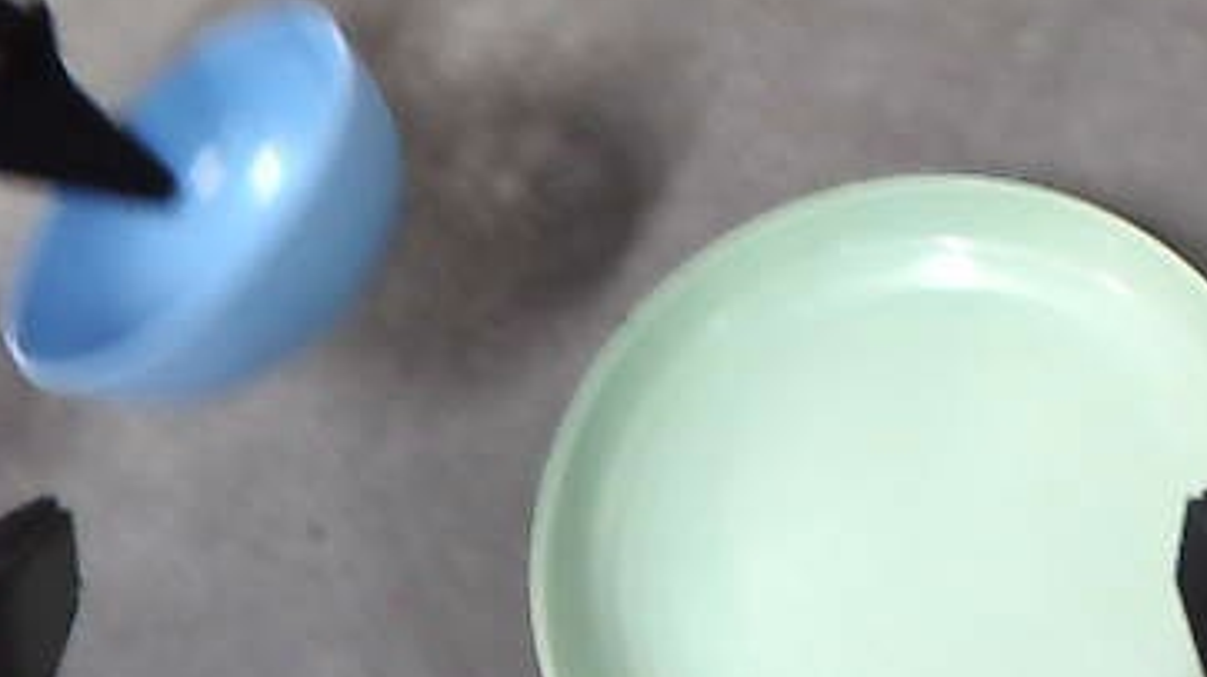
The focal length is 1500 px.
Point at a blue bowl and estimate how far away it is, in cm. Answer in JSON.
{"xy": [101, 285], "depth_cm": 49.3}
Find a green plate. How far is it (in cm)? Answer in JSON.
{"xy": [871, 668], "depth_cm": 38.5}
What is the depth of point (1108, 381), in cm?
40.1
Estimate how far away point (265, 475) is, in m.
0.507
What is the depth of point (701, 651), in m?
0.403
